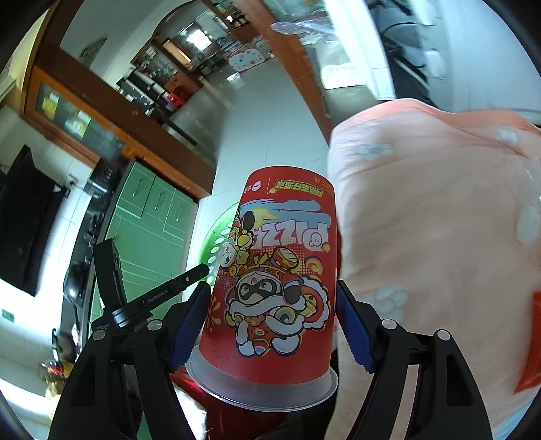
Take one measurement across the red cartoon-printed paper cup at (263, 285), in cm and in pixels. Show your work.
True size ~ 5.9 cm
Edge pixels: (218, 271), (334, 307)
Size in pixels = sqrt((334 - 218)**2 + (307 - 271)**2) = 121 px
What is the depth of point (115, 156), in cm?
120.4
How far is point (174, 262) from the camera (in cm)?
145.5
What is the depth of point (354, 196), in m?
0.226
